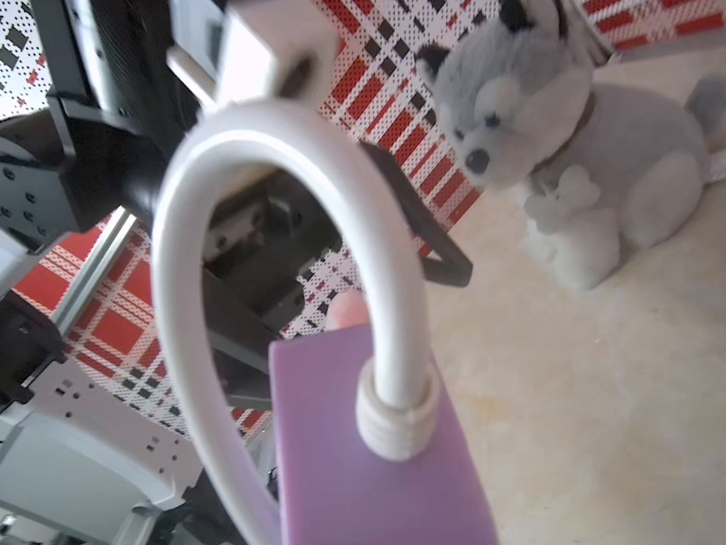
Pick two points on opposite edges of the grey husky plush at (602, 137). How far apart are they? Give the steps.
Actual size ≈ 21.2 cm
Endpoints: (498, 18), (680, 226)
Size in the image = sqrt((680 - 498)^2 + (226 - 18)^2) = 276 px
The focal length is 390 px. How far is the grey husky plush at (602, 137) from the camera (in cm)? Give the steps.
Depth = focal length * actual size / size in the image = 390 * 21.2 / 276 = 30.0 cm
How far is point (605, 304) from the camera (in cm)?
34.4
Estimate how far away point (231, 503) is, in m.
0.071
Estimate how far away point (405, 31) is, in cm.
61.2
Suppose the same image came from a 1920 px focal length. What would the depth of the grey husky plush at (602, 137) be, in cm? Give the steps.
Depth = focal length * actual size / size in the image = 1920 * 21.2 / 276 = 147.5 cm
